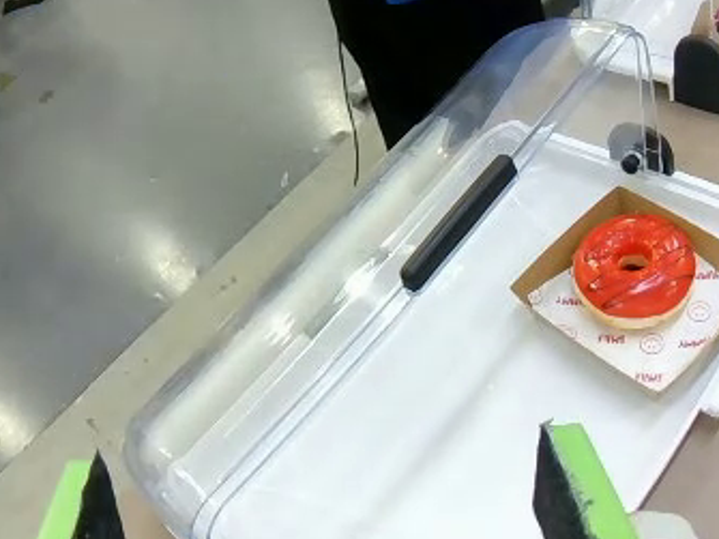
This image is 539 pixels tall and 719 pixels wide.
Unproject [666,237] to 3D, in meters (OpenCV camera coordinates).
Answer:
(0.227, -0.021, 0.543)

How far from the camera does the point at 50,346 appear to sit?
204.0 cm

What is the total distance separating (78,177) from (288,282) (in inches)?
91.18

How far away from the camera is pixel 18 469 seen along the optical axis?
176.4 cm

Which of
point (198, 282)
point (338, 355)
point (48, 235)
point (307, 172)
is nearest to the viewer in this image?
point (338, 355)

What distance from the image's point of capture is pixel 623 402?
1.674 feet

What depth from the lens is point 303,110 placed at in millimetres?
2391

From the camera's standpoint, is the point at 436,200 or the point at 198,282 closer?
the point at 436,200

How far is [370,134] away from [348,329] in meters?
1.874

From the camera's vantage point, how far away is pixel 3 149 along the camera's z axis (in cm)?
284.3

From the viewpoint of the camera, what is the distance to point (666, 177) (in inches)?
23.21

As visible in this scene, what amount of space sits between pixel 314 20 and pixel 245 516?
2449 mm

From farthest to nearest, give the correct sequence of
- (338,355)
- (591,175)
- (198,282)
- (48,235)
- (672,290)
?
(48,235) → (198,282) → (591,175) → (672,290) → (338,355)

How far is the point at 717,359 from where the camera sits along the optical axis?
495 mm

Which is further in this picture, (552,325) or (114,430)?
(114,430)

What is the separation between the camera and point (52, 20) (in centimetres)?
353.7

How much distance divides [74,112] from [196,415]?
2731 millimetres

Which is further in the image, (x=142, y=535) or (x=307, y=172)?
(x=307, y=172)

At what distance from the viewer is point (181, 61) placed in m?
2.825

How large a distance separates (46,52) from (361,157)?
196.1 cm

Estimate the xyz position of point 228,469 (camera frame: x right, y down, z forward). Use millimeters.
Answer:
(-63, 99, 371)

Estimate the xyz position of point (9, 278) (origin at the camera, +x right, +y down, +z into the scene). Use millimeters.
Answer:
(-1110, 38, 2297)

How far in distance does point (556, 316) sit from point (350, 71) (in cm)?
200.9
